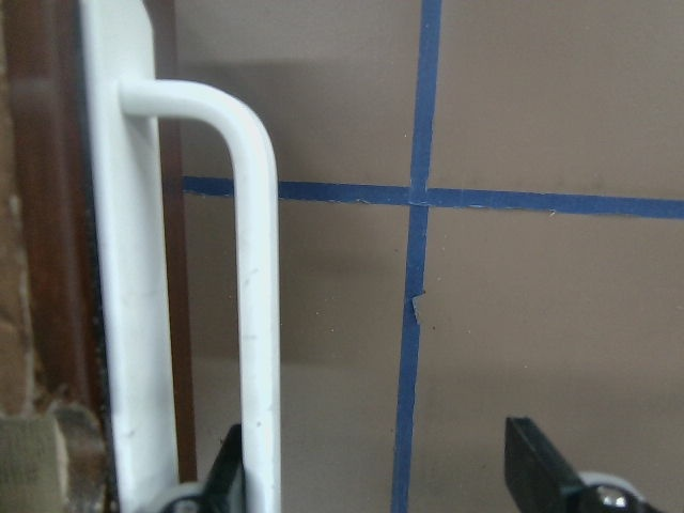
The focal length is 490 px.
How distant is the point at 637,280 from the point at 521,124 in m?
0.104

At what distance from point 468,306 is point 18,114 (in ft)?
0.727

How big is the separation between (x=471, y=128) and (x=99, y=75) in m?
0.186

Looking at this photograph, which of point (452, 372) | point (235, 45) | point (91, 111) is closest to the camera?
point (91, 111)

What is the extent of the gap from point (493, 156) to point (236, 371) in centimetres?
18.6

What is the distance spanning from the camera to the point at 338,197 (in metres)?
0.264

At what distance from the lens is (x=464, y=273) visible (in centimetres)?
26.8

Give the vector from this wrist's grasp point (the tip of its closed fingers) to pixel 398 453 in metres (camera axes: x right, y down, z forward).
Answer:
(0.018, 0.058, 0.130)

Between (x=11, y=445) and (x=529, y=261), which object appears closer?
(x=11, y=445)

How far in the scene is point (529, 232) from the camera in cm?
26.1

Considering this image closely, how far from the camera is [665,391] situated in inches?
10.73

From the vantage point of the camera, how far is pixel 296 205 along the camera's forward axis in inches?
10.51

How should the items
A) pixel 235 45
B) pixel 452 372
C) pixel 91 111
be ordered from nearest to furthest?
pixel 91 111 < pixel 235 45 < pixel 452 372

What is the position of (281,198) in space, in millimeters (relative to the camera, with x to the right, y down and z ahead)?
(-36, -30, 267)

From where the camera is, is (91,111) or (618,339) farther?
(618,339)

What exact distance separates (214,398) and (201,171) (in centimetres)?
13.2

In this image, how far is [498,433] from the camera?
0.930ft

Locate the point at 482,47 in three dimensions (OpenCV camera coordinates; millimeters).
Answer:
(67, -103, 246)

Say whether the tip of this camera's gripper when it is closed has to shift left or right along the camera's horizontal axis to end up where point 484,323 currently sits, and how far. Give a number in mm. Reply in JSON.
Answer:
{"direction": "right", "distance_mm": 64}

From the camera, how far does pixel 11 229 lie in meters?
0.116

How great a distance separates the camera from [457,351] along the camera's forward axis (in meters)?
0.276

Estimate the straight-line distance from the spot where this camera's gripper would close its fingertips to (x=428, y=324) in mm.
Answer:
121

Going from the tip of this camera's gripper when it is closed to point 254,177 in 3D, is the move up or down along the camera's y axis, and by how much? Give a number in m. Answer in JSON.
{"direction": "up", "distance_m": 0.080}

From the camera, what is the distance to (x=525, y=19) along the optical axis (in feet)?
0.794

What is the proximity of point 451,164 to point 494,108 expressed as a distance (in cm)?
3.5

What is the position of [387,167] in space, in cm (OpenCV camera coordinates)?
(2.1, -4.5, 26.0)

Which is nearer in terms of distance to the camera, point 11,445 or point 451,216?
point 11,445
